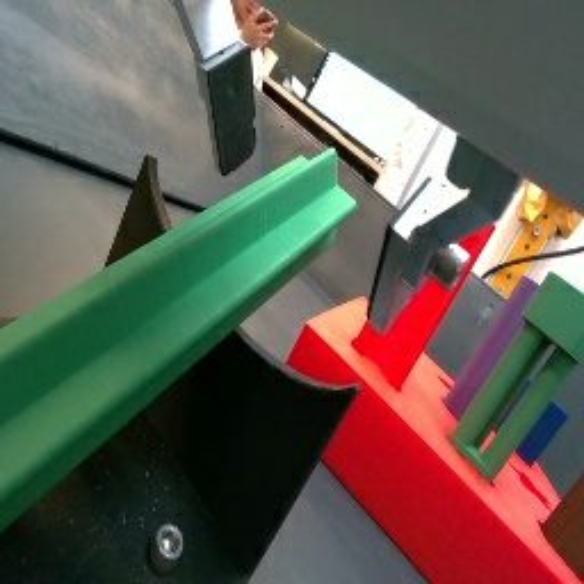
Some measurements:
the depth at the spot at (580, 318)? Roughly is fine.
20 cm

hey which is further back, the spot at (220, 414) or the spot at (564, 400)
the spot at (564, 400)

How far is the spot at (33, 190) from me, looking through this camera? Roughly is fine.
24 cm

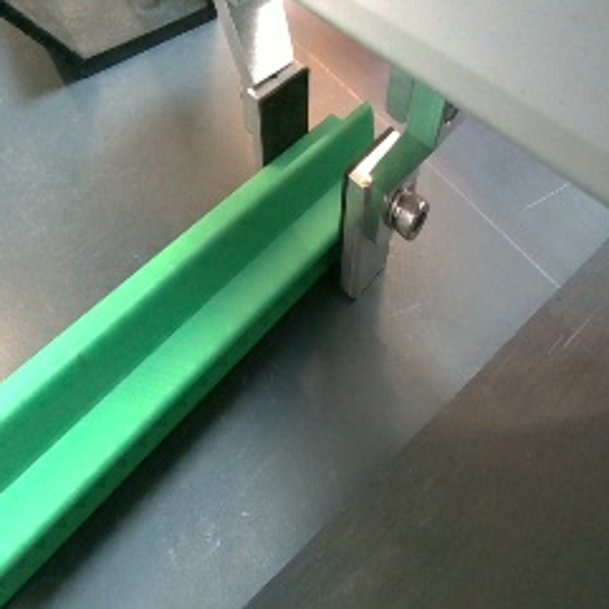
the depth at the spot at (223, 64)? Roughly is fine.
21 cm

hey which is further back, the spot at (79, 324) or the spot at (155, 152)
the spot at (155, 152)

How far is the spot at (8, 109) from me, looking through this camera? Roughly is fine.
19 cm

